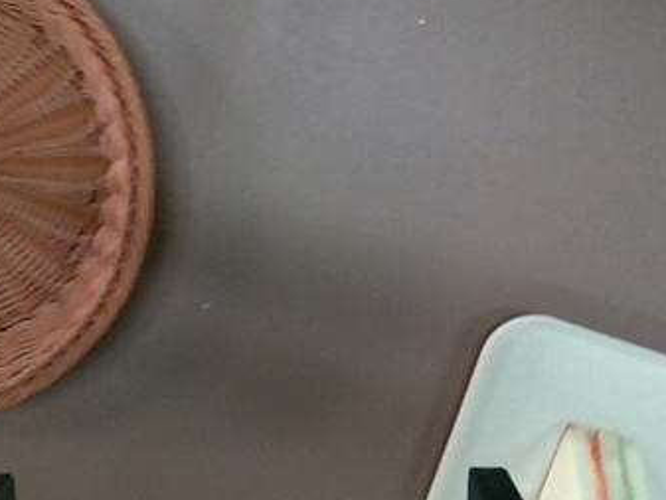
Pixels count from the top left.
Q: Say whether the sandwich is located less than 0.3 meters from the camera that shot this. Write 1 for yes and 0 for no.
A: 0
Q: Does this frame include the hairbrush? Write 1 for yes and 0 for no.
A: 0
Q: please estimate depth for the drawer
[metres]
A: Not in view
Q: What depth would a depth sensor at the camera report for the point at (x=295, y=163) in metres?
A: 0.477
